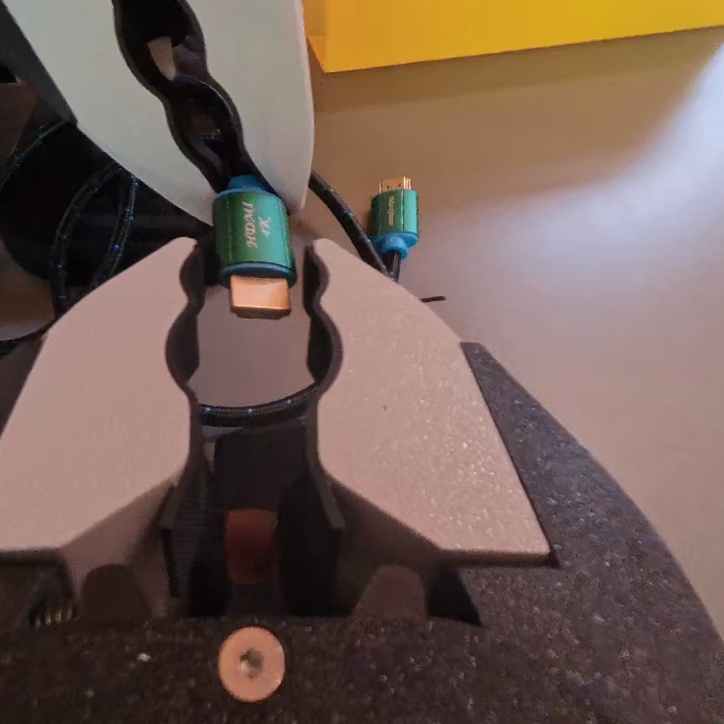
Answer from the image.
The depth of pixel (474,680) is 6 cm.
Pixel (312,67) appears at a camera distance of 30 cm.
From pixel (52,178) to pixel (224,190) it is 12 cm.
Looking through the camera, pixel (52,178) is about 21 cm away.
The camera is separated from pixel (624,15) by 32 cm.
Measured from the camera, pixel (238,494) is 17 cm away.
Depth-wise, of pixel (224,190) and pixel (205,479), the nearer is pixel (224,190).
